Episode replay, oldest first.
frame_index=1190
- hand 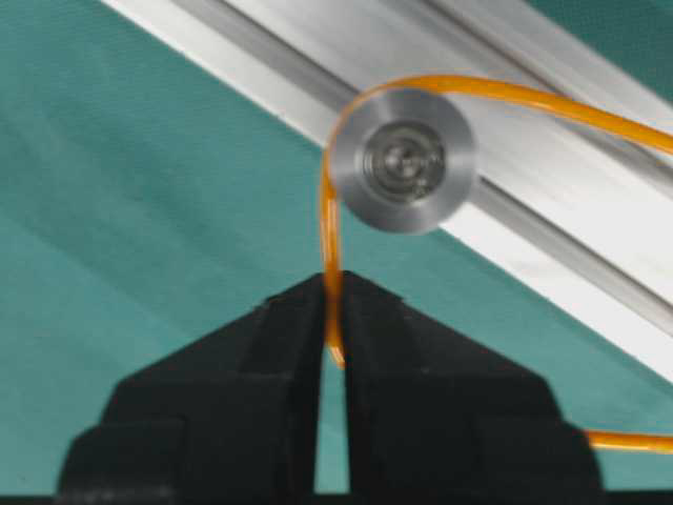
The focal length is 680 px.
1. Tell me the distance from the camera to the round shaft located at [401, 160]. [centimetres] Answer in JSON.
{"answer_cm": 14.4}
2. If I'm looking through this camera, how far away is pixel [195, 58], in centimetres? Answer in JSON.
{"answer_cm": 17.7}
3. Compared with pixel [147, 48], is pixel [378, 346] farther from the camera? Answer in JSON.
{"answer": false}
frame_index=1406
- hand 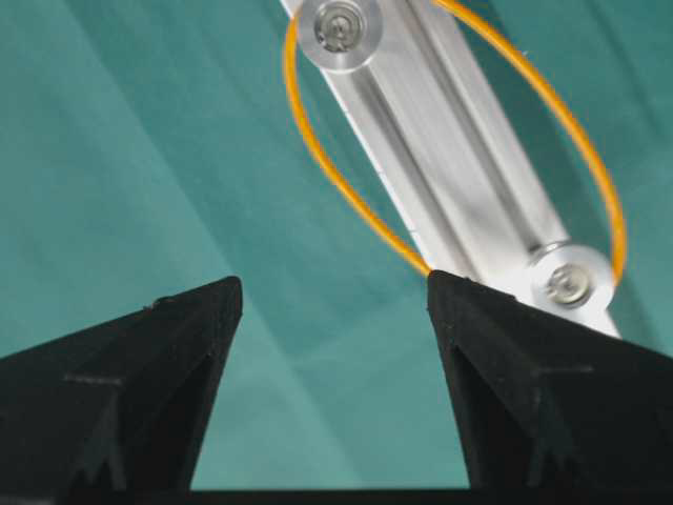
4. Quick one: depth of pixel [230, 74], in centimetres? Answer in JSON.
{"answer_cm": 31.7}
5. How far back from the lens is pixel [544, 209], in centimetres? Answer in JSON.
{"answer_cm": 29.9}
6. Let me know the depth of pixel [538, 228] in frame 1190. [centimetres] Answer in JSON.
{"answer_cm": 18.3}
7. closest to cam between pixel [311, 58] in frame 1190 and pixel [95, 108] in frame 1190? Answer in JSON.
{"answer": "pixel [311, 58] in frame 1190"}
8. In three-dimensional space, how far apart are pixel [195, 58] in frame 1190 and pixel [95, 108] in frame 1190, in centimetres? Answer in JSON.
{"answer_cm": 5.1}
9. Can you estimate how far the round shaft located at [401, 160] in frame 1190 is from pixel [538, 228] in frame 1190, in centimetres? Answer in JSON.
{"answer_cm": 5.8}
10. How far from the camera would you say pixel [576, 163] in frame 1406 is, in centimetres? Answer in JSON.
{"answer_cm": 32.1}
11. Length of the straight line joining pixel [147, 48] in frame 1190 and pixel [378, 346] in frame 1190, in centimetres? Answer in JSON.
{"answer_cm": 14.4}
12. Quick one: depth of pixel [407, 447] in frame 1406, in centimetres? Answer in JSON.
{"answer_cm": 35.8}
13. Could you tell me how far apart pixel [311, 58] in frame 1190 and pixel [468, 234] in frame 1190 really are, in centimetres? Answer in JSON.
{"answer_cm": 6.2}
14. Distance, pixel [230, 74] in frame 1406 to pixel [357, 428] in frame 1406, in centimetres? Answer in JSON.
{"answer_cm": 18.8}
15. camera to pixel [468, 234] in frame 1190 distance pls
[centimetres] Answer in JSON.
{"answer_cm": 18.3}
